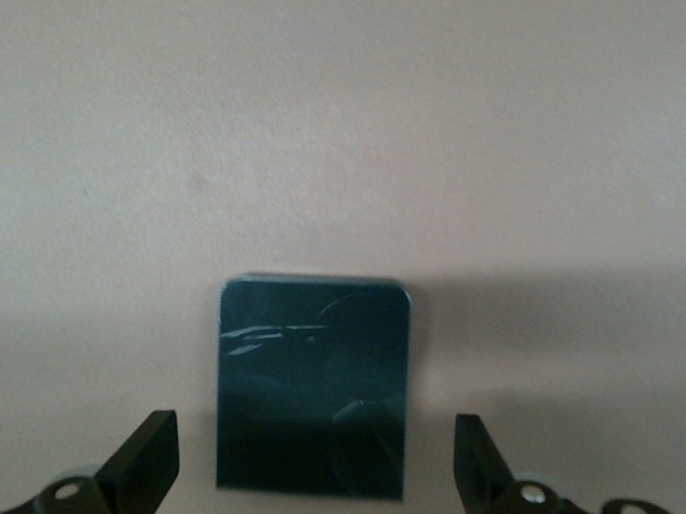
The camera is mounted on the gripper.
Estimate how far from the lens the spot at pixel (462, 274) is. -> 0.186 metres
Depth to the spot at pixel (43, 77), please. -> 0.195 metres
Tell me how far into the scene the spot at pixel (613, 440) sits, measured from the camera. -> 0.183 metres
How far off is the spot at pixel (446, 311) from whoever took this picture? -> 0.187 metres
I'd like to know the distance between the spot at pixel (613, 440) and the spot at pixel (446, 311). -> 0.083 metres
